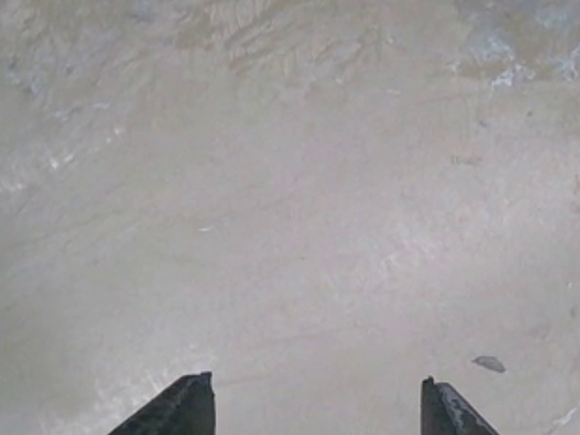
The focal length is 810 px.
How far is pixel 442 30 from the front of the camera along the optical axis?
37.2cm

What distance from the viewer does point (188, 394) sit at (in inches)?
5.20

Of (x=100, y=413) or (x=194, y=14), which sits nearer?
(x=100, y=413)

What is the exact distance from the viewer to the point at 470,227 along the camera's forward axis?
358 mm

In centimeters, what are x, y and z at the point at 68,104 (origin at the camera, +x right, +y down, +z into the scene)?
(-9.9, -5.1, 37.7)

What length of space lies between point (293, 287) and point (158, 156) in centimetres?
8.5

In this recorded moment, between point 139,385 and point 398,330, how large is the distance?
0.116 metres

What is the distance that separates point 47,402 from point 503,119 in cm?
23.9

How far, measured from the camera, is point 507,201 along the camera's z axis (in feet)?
1.175

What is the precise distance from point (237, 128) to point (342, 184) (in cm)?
5.4

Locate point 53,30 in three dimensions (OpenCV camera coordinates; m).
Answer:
(-0.107, -0.085, 0.383)

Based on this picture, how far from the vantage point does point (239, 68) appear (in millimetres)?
375

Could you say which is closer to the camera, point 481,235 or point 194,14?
point 481,235

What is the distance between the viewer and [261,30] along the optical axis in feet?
1.237

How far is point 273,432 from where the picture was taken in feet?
1.147

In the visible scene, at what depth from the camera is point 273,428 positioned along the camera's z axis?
350 mm

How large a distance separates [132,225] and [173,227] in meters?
0.018

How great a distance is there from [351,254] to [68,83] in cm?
15.0

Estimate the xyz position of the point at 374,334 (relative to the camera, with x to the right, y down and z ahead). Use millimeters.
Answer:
(38, 52, 353)

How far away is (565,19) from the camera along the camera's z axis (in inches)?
14.53
